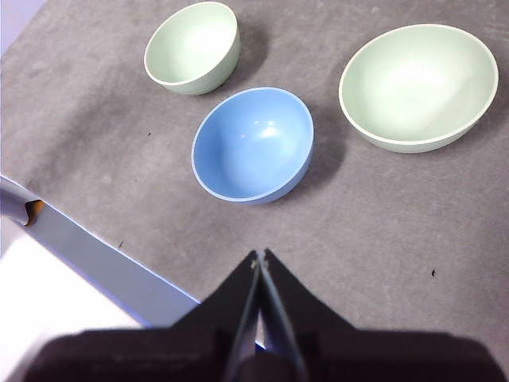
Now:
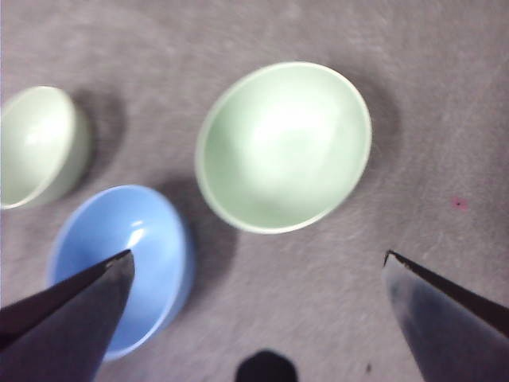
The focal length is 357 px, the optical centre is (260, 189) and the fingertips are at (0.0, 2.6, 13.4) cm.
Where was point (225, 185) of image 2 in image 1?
[354, 108]
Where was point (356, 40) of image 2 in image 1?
[491, 29]
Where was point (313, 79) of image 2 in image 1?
[450, 42]
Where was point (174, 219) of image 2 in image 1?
[310, 121]
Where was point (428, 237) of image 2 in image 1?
out of view
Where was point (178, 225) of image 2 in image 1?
[312, 126]
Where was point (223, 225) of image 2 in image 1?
[335, 145]
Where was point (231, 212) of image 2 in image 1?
[358, 126]
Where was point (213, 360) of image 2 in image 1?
[301, 238]
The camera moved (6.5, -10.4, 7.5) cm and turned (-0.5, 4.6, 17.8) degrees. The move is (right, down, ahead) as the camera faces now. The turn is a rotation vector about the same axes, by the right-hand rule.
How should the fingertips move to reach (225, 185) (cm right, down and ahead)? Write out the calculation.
In image 1: (354, 108)
Lens distortion: small
Without the rotation = (354, 108) rotated by (0.5, -4.6, -17.8) degrees = (295, 86)
Disparity in y = 86 - 185 = -99 px
Pixels from centre = 86 - 189 = -103 px
Depth = (focal length * move down - pixels from centre * move ahead) / disparity = (357 * (-10.4) - (-103) * 7.5) / (-99) = (-3712.8 - (-772.5)) / (-99) = -2940.3 / (-99) = 29.7 cm
Right of the camera = (x - centre x) * depth / focal length = (225 - 260) * 29.7 / 357 = -2.9 cm
Down from the camera = (y - centre y) * depth / focal length = (185 - 189) * 29.7 / 357 = -0.3 cm
From the fingertips = (right, down, depth) - fingertips = (-2.9, -0.3, 29.7) - (0.0, 2.6, 13.4) = (-2.9, -2.9, 16.3) cm
Between the fingers? no
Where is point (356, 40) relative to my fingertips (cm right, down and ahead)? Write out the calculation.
In image 1: (491, 29)
Lens distortion: small
Without the rotation = (491, 29) rotated by (0.5, -4.6, -17.8) degrees = (397, -25)
Disparity in y = -25 - 40 = -65 px
Pixels from centre = -25 - 189 = -214 px
Depth = (focal length * move down - pixels from centre * move ahead) / disparity = (357 * (-10.4) - (-214) * 7.5) / (-65) = (-3712.8 - (-1605)) / (-65) = -2107.8 / (-65) = 32.4 cm
Right of the camera: about 8.6 cm
Down from the camera: about -13.5 cm
From the fingertips = (right, down, depth) - fingertips = (8.6, -13.5, 32.4) - (0.0, 2.6, 13.4) = (8.6, -16.1, 19.0) cm
Between the fingers? no
